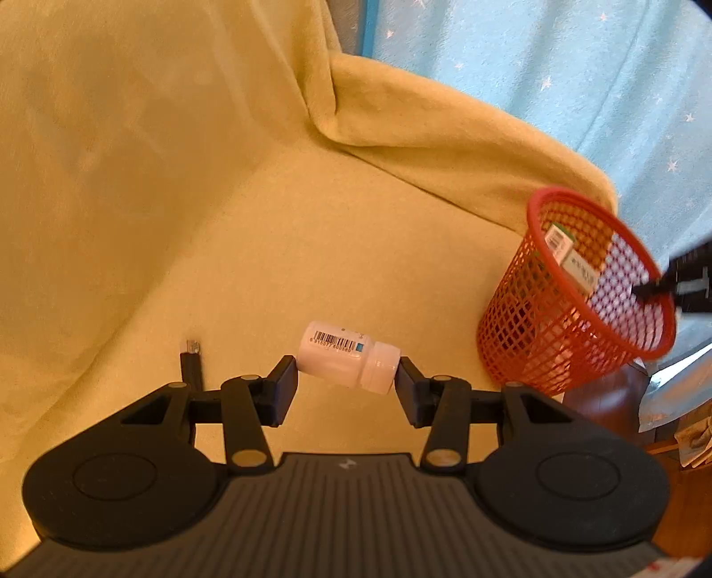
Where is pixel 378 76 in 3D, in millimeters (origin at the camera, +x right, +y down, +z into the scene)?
(42, -330, 457)

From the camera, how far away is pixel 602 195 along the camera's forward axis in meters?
0.391

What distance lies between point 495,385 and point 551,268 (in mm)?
193

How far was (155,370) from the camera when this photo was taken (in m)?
0.323

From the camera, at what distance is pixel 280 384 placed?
108 mm

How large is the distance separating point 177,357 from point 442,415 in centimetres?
34.8

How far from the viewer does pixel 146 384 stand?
312 mm

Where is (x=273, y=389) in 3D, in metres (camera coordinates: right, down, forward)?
(-0.026, 0.036, 0.104)

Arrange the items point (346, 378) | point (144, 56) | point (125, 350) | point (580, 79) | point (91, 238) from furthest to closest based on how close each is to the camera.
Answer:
point (580, 79) → point (125, 350) → point (91, 238) → point (144, 56) → point (346, 378)

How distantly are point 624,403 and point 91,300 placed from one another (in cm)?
140.4

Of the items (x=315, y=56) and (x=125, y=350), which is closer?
(x=125, y=350)

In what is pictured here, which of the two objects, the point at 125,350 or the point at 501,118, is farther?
the point at 501,118

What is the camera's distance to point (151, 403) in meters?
0.077

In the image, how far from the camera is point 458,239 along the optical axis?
0.494 metres

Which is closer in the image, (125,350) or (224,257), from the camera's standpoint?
(125,350)

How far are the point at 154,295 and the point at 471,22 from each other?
2.130 feet

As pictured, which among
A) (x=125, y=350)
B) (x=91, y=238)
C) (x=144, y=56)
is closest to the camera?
(x=144, y=56)

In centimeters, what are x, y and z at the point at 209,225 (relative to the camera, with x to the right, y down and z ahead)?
(-20.6, -8.2, 44.2)

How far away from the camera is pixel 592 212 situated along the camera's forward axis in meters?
0.301

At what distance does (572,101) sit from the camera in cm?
42.3

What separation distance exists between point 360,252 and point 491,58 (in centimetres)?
42.0

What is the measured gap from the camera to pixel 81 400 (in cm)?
28.1

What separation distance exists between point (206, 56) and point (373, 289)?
0.359m
